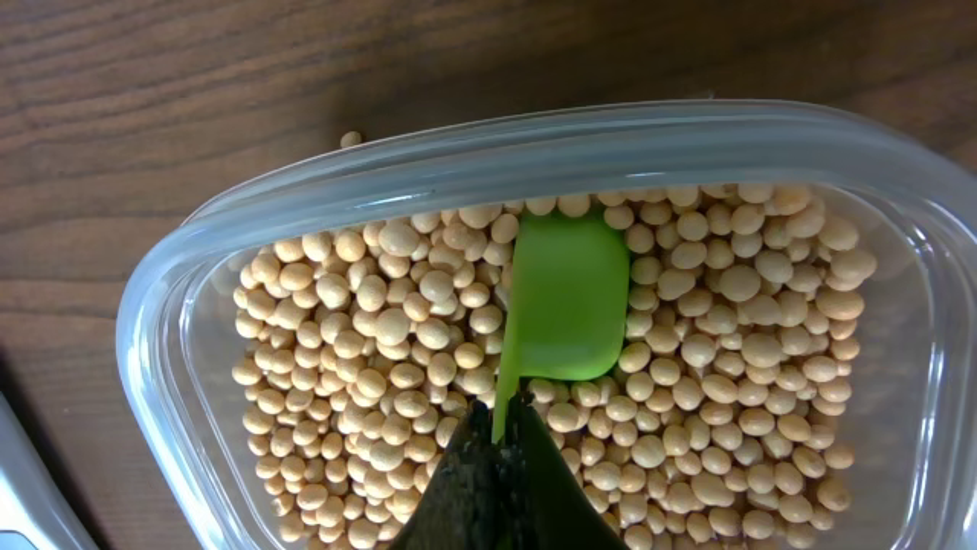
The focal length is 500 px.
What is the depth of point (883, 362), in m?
0.095
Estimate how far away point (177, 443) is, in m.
0.110
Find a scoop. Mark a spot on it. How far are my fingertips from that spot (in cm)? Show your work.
Where the fingertips would meet: at (482, 454), depth ≈ 9.5 cm
Scoop: at (571, 265), depth ≈ 10.1 cm
Forward = object depth − fingertip depth = 10.1 − 9.5 = 0.6 cm
Right of the fingertips ≈ 1.8 cm
Down from the fingertips ≈ -3.6 cm
Distance = √(forward² + right² + down²) = √(0.6² + 1.8² + (-3.6)²) = 4.1 cm
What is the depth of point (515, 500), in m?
0.064
